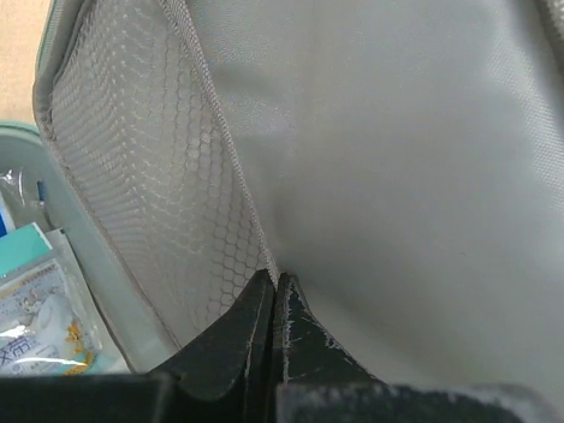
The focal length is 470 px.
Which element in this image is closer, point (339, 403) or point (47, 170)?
point (339, 403)

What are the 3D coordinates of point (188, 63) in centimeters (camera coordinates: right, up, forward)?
(-2.7, 4.2, 13.4)

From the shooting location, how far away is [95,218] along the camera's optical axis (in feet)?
0.754

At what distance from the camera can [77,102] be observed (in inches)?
7.53

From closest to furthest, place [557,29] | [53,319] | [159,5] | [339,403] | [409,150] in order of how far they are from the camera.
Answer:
[339,403] < [557,29] < [409,150] < [159,5] < [53,319]

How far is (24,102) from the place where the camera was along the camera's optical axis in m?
0.313

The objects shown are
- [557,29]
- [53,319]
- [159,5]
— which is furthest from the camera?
[53,319]

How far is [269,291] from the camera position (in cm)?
12.3

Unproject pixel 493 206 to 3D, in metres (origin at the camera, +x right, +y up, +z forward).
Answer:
(0.044, 0.001, 0.095)

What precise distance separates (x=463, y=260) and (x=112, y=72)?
12.7 cm

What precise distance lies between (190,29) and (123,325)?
0.211 metres

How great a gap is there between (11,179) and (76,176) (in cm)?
7.0

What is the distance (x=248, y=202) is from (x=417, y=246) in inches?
2.07

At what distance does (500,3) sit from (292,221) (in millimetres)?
74

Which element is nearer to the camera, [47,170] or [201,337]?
[201,337]

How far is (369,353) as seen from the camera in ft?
0.454

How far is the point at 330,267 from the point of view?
0.130 meters

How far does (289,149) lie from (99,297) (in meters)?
0.208

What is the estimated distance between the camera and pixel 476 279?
102 millimetres

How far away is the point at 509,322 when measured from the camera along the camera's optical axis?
101 mm

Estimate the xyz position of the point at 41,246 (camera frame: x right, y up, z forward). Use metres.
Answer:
(-0.135, -0.020, 0.269)

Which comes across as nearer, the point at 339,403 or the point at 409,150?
the point at 339,403

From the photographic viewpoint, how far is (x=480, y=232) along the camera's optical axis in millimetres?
98
